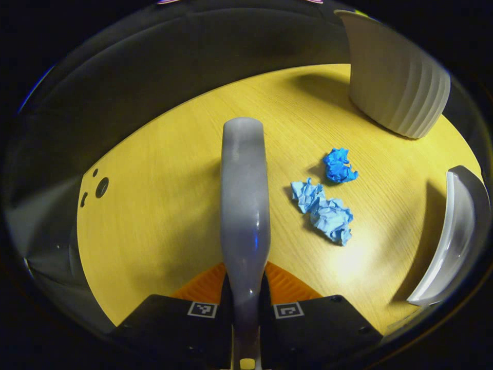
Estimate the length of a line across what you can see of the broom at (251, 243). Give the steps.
True size ≈ 3.3 cm
Edge pixels: (220, 243), (270, 243)
Size in the image = 270 − 220 = 50 px
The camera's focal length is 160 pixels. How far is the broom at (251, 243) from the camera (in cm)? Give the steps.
Depth = focal length × true size / size in the image = 160 × 3.3 / 50 = 10.6 cm
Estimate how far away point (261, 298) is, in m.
0.084
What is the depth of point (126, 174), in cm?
22.8
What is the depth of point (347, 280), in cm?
12.0
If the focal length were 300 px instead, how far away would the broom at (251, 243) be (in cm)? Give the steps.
Depth = focal length × true size / size in the image = 300 × 3.3 / 50 = 19.8 cm
